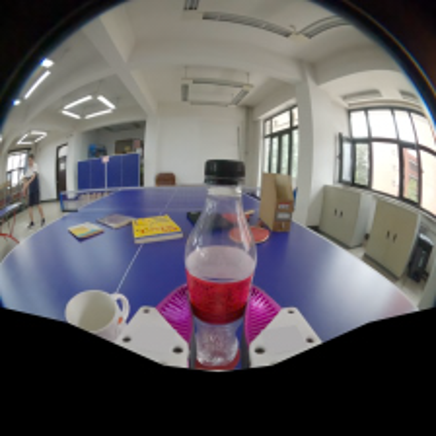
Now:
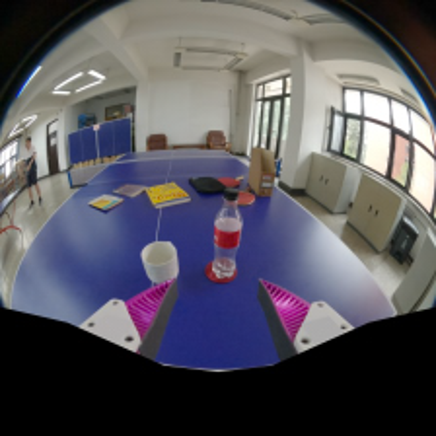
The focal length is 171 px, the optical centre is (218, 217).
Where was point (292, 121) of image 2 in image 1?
[302, 154]
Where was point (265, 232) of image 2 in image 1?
[289, 280]
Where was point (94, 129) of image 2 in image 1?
[103, 161]
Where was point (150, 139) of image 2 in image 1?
[159, 177]
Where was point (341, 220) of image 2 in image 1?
[359, 254]
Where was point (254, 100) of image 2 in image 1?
[262, 137]
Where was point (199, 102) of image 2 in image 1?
[208, 140]
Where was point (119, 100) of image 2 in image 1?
[130, 134]
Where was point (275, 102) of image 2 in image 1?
[283, 137]
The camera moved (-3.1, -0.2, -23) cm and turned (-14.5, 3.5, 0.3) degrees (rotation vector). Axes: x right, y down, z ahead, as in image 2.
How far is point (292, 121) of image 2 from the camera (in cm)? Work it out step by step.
Same point in image 1: (302, 154)
Lens distortion: too large to triangulate
Estimated depth: about 278.4 cm
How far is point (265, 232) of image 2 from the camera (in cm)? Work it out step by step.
Same point in image 1: (289, 280)
Lens distortion: too large to triangulate
Estimated depth: about 65.2 cm
